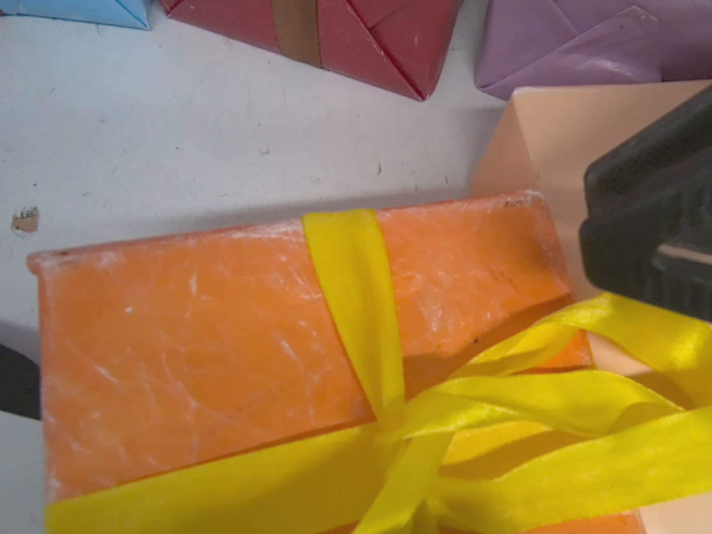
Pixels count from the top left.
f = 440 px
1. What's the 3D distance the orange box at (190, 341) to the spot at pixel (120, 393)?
About 1.8 cm
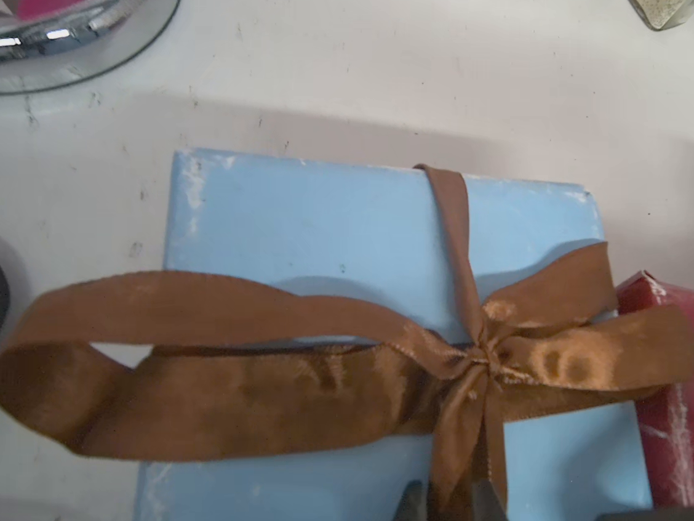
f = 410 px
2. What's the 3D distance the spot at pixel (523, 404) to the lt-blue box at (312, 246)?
About 7.0 cm
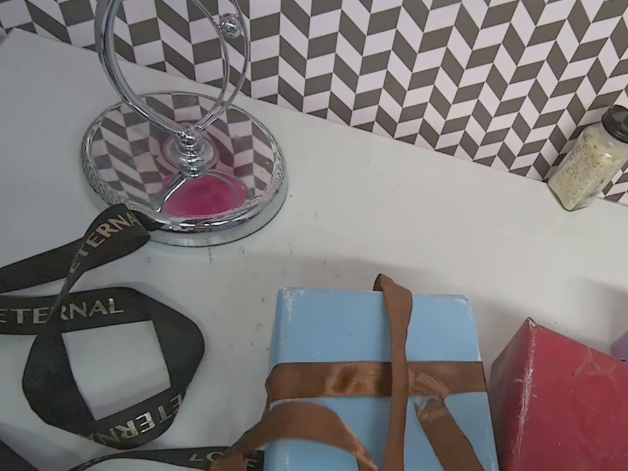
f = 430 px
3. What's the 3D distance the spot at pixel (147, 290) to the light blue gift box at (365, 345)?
About 18.2 cm
